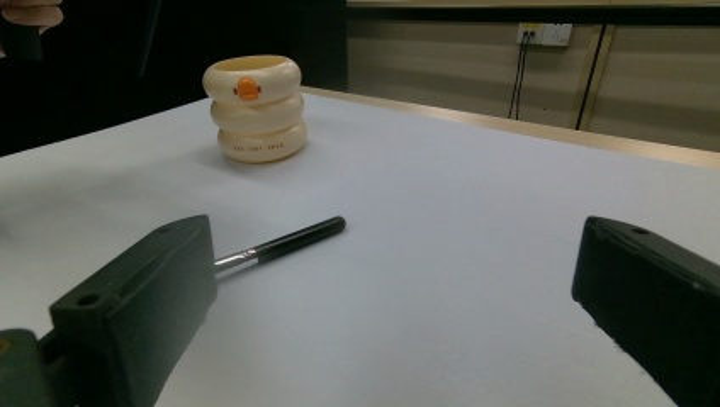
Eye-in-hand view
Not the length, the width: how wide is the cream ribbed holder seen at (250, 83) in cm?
Maybe 9.6 centimeters.
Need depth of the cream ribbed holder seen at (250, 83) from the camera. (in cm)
Maybe 35.4 centimeters.
